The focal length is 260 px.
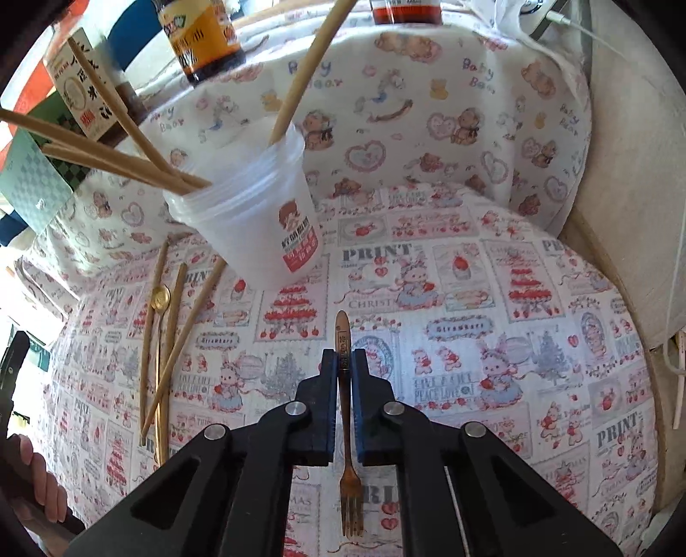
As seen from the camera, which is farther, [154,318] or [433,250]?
[154,318]

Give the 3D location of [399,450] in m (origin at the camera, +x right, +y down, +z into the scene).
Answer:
(0.016, 0.047, 0.065)

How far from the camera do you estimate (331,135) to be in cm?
19.4

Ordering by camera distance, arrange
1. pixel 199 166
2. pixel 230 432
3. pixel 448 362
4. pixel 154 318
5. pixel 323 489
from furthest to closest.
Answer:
1. pixel 154 318
2. pixel 199 166
3. pixel 448 362
4. pixel 323 489
5. pixel 230 432

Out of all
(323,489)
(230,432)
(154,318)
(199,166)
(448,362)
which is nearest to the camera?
(230,432)

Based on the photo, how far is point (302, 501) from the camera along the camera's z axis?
114 millimetres

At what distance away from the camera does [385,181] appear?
9.27 inches

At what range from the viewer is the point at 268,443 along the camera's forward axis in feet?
0.202

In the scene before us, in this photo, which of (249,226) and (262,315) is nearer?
(249,226)

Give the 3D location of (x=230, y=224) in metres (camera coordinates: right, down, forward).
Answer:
(-0.064, -0.037, 0.136)

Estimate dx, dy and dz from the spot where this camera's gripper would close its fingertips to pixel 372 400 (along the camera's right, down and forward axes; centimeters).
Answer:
(0.9, 0.2, -4.5)

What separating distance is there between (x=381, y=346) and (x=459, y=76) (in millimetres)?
214

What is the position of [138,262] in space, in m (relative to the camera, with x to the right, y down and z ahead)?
(-0.282, -0.037, 0.281)

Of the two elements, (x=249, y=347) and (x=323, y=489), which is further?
(x=249, y=347)

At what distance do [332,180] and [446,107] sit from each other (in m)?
0.125

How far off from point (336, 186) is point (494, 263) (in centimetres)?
15.8

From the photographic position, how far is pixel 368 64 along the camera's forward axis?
13.8 cm

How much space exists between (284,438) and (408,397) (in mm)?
94

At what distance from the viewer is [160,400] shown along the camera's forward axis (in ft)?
0.526

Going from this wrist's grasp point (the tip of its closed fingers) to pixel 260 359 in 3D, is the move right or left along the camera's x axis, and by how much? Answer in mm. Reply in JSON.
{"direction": "left", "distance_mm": 58}

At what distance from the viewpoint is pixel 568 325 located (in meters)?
0.137

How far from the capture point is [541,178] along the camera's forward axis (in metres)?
0.214

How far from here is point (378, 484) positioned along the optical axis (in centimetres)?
11.3

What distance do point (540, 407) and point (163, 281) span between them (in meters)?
0.354

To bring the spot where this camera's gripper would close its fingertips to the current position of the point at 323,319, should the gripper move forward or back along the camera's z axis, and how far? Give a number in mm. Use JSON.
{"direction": "forward", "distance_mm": 49}

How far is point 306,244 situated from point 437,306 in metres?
0.100

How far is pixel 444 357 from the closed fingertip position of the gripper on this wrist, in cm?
6.2
